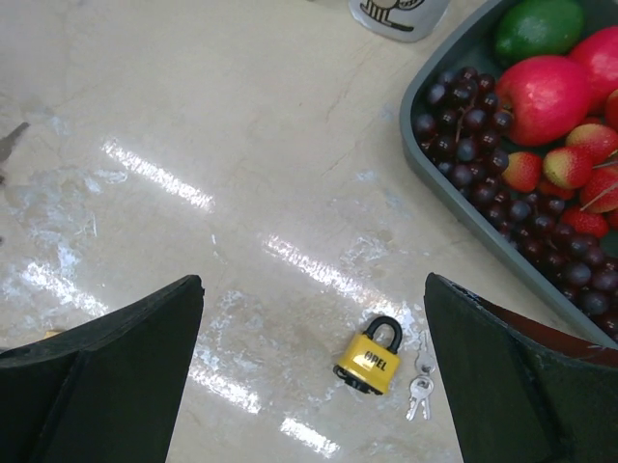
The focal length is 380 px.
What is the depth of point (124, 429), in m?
0.088
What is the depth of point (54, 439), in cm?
6.7
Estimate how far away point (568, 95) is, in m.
0.320
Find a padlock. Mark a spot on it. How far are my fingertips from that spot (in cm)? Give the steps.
Where the fingertips would meet: pixel (313, 283), depth ≈ 14.9 cm
Padlock: pixel (368, 366), depth ≈ 32.7 cm
Forward = object depth - fingertip depth = 32.7 - 14.9 = 17.8 cm
Right of the fingertips ≈ 4.6 cm
Down from the fingertips ≈ 9.3 cm
Distance = √(forward² + right² + down²) = √(17.8² + 4.6² + 9.3²) = 20.6 cm
